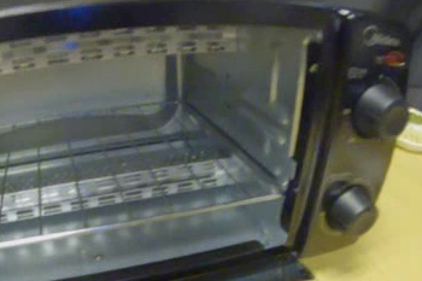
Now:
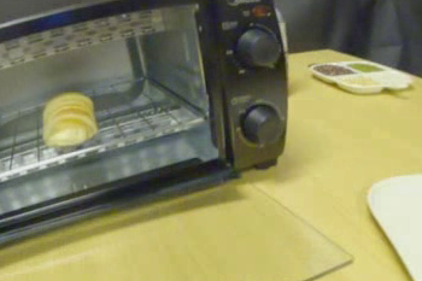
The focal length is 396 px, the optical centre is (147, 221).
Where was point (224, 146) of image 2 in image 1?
[297, 231]
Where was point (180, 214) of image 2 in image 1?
out of view
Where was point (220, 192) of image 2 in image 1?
out of view
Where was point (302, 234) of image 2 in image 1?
out of view
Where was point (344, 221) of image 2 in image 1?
out of view
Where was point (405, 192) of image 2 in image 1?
out of view
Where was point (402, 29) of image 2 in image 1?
out of view
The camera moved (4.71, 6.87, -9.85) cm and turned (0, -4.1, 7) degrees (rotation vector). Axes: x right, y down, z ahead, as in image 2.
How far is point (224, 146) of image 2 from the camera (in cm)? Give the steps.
Match in image 1: (297, 231)
Lens distortion: too large to triangulate
Estimated depth ≈ 33.6 cm
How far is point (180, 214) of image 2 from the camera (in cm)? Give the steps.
Match in image 1: out of view, so can't triangulate
Estimated depth ≈ 34.8 cm
